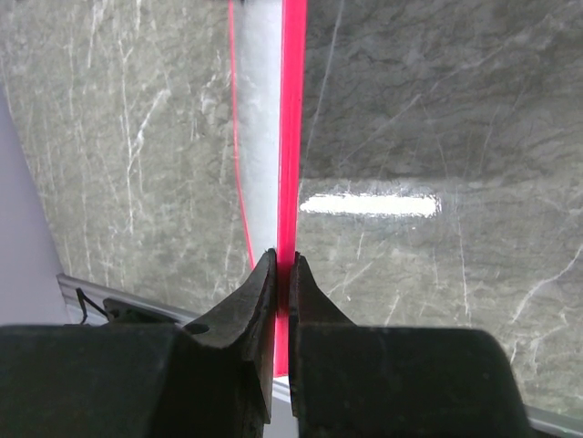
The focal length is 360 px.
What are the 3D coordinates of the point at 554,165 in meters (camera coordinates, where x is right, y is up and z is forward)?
(0.176, 0.035, 0.243)

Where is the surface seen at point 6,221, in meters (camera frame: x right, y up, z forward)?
(-0.576, -0.008, 0.698)

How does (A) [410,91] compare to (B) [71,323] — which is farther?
(B) [71,323]

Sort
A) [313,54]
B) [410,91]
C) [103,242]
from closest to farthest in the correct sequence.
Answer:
[410,91] → [313,54] → [103,242]

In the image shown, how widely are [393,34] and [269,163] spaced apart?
16.7 cm

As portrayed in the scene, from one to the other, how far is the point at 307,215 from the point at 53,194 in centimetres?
57.4

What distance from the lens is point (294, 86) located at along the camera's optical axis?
0.105 metres

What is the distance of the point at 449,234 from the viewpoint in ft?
0.971

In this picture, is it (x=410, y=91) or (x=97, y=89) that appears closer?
(x=410, y=91)

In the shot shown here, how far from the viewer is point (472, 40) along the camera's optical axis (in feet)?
0.811

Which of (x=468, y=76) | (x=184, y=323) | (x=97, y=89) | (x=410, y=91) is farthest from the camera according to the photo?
(x=184, y=323)

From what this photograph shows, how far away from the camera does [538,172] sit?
0.249 m

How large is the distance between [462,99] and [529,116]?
0.151ft

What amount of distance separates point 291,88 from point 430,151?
0.209m

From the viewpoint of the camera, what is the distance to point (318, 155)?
34.0cm

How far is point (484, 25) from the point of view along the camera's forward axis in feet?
0.790

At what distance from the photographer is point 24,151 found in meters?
0.689

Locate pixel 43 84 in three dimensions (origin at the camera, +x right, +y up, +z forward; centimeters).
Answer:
(-41.5, 21.5, 57.5)

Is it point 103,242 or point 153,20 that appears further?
point 103,242

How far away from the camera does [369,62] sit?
0.290m

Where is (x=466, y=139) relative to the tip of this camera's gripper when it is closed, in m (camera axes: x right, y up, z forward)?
(0.132, 0.077, 0.119)

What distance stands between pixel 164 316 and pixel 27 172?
1.428 feet

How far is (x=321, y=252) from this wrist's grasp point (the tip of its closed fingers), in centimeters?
22.7

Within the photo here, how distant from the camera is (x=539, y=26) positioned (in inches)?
8.87

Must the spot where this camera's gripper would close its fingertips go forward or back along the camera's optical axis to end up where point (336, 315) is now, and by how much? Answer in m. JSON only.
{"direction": "back", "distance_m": 0.065}

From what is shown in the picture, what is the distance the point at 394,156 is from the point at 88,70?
45.1 cm

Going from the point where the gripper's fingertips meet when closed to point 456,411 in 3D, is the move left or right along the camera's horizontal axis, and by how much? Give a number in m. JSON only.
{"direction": "right", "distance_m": 0.018}
